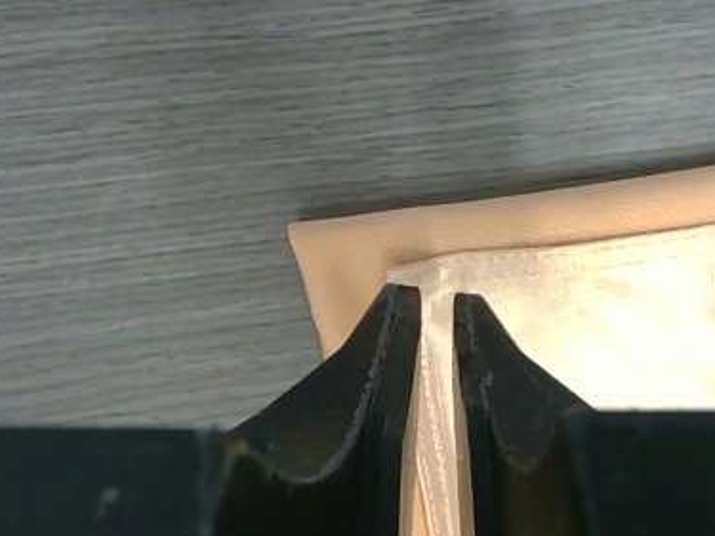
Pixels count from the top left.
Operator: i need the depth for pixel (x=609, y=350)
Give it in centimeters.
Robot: Around 17.2 centimeters.
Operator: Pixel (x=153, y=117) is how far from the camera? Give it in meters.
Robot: 0.167 meters.
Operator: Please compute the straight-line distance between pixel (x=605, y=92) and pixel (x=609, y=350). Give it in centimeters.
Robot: Close to 6.0 centimeters.
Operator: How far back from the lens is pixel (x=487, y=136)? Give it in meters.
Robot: Maybe 0.165 meters.
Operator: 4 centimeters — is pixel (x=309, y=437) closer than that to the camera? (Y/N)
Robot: N
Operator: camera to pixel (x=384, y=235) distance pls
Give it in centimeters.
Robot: That's 17.2 centimeters.
